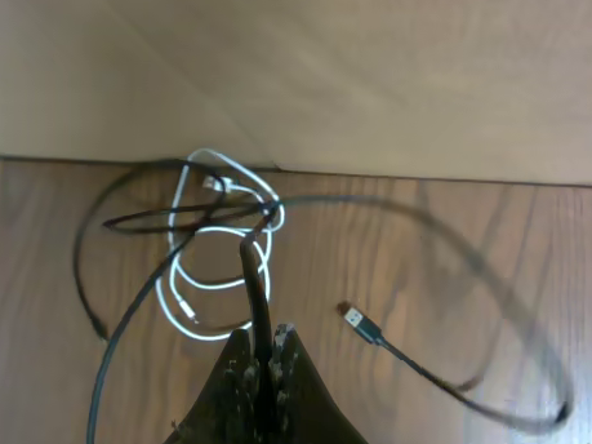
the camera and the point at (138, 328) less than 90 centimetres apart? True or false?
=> true
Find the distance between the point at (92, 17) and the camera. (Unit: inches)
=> 6.6 inches
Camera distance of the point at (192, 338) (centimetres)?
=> 38.2 centimetres
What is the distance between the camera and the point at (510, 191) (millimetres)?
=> 344 millimetres
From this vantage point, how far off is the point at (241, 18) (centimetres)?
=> 16.0 centimetres
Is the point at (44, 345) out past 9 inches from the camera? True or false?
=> true
